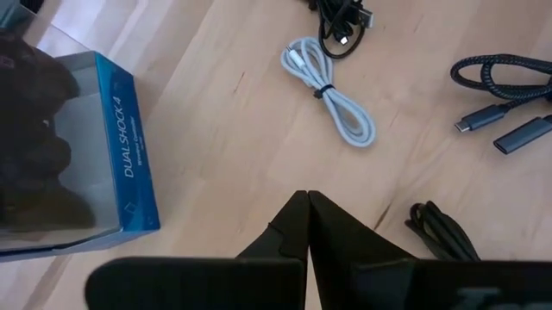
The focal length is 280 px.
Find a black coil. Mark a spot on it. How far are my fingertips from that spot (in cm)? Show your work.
Where the fingertips would meet: at (304, 206), depth: about 11.0 cm
Black coil: at (442, 232), depth: about 19.1 cm
Ahead = object depth - fingertip depth = 19.1 - 11.0 = 8.1 cm
Right of the fingertips: about 10.2 cm
Down from the fingertips: about 3.2 cm
Total distance = sqrt(ahead^2 + right^2 + down^2) = sqrt(8.1^2 + 10.2^2 + 3.2^2) = 13.4 cm
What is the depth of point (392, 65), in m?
0.245
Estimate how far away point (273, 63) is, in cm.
27.2
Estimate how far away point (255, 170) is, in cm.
25.4
